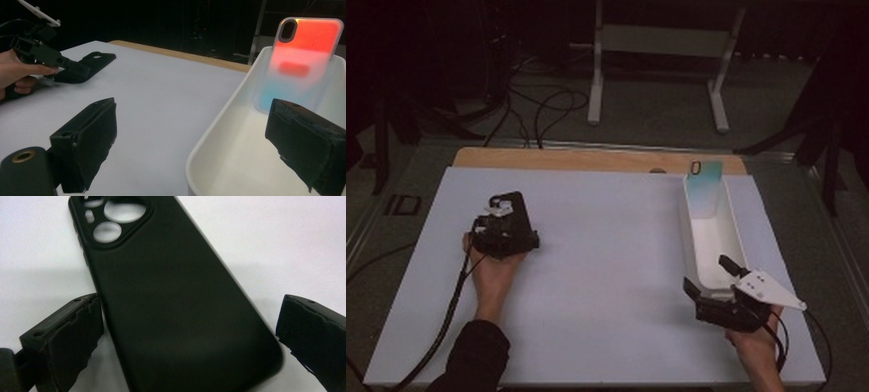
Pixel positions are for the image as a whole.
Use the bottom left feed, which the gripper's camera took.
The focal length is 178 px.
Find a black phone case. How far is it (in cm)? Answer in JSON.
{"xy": [171, 297], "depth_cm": 9.8}
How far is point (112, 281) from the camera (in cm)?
10.0
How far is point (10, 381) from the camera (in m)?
0.047
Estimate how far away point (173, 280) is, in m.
0.103
